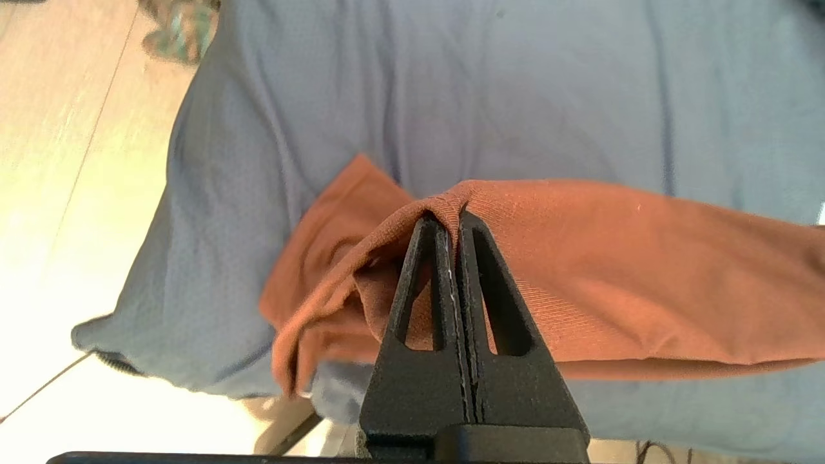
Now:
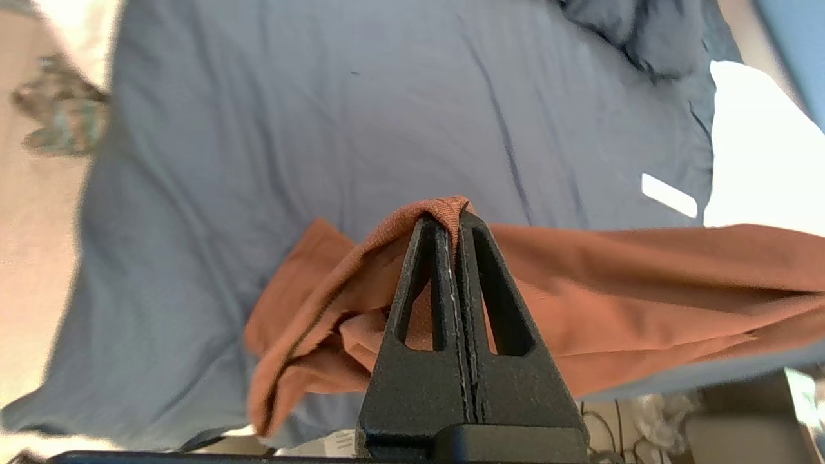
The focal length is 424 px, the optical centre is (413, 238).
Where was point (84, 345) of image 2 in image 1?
[157, 282]
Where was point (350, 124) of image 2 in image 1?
[485, 77]
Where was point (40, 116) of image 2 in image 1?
[159, 17]
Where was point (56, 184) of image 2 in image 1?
[163, 91]
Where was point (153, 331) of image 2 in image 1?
[229, 284]
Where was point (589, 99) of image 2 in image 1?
[780, 91]
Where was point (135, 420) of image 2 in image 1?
[197, 374]
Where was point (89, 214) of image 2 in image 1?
[184, 135]
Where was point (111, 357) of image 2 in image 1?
[183, 303]
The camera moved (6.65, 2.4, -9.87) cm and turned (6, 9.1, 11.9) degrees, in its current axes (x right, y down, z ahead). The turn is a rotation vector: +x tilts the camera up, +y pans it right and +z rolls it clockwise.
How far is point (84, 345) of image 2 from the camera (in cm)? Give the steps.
Same point in image 1: (157, 282)
Lens distortion: small
With the camera's turn undone = (157, 282) rotated by (-6, -9.1, -11.9) degrees = (69, 403)
Shift in y = 403 - 345 = 58 px
Pixels from centre = 403 - 238 = 165 px
Depth = (focal length * move down - pixels from centre * move ahead) / shift = (424 * 2.4 - 165 * (-9.87)) / 58 = (1017.6 - (-1628.55)) / 58 = 2646.15 / 58 = 45.6 cm
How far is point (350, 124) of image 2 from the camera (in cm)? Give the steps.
Same point in image 1: (485, 77)
Lens distortion: small
With the camera's turn undone = (485, 77) rotated by (-6, -9.1, -11.9) degrees = (387, 123)
Shift in x = 387 - 350 = 37 px
Pixels from centre = 387 - 413 = -26 px
Depth = (focal length * move right - pixels from centre * move ahead) / shift = (424 * 6.65 - (-26) * (-9.87)) / 37 = (2819.6 - 256.62) / 37 = 2562.98 / 37 = 69.3 cm
